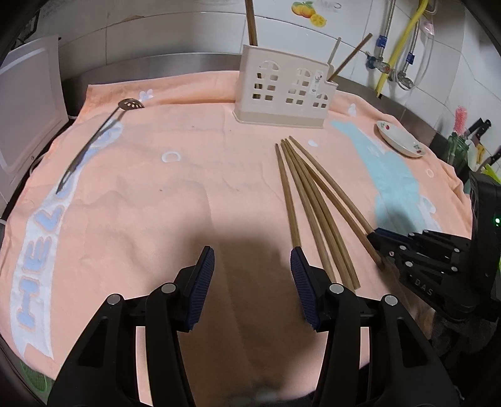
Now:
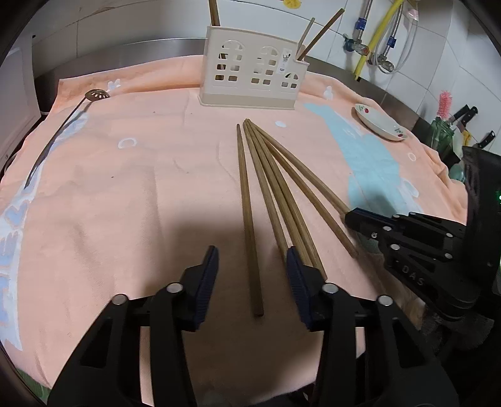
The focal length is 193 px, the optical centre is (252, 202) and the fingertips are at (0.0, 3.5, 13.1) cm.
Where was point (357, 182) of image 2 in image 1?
[383, 202]
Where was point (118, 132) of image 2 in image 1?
[159, 145]
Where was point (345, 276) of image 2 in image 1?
[374, 286]
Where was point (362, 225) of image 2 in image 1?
[382, 244]
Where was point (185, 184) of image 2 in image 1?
[236, 202]
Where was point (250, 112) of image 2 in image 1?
[284, 131]
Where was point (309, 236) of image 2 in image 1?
[346, 251]
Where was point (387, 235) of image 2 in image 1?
[402, 253]
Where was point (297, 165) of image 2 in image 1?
[333, 185]
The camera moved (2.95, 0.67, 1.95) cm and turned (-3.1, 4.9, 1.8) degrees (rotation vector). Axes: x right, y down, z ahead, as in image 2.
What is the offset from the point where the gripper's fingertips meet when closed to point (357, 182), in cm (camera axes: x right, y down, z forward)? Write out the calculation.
In image 1: (383, 202)
Lens distortion: too large to triangulate
Depth by eye ≈ 24.0 cm
Right of the camera ≈ 14.6 cm
Down from the camera ≈ -2.8 cm
Offset = (right, down, depth) − fingertips = (14.6, -2.8, 24.0) − (0.0, 3.5, 13.1) = (14.6, -6.3, 10.9) cm
Is that point where the fingertips would close? no
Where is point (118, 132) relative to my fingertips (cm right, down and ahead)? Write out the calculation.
In image 1: (159, 145)
Lens distortion: too large to triangulate
Depth by eye ≈ 20.1 cm
Right of the camera ≈ -18.0 cm
Down from the camera ≈ -9.4 cm
Offset = (right, down, depth) − fingertips = (-18.0, -9.4, 20.1) − (0.0, 3.5, 13.1) = (-18.0, -12.9, 7.0) cm
Is that point where the fingertips would close? no
